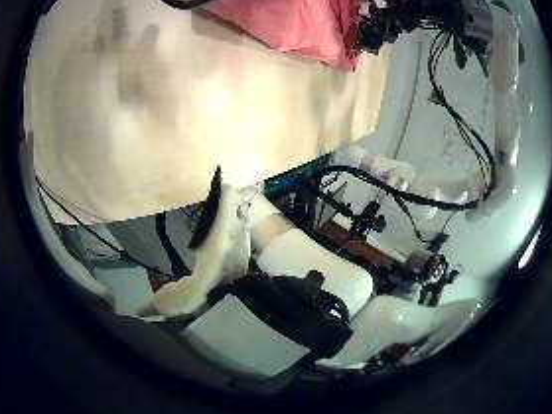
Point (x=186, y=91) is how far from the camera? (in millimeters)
About 124mm from the camera.
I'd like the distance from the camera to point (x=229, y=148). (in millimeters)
Roughly 220mm from the viewpoint.
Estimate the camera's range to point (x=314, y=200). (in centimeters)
Approximately 69.1cm.
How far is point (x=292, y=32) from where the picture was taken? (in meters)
Somewhere near 0.100m.
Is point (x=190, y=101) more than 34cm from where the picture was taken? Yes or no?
no
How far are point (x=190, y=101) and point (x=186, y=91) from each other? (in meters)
Approximately 0.013m.
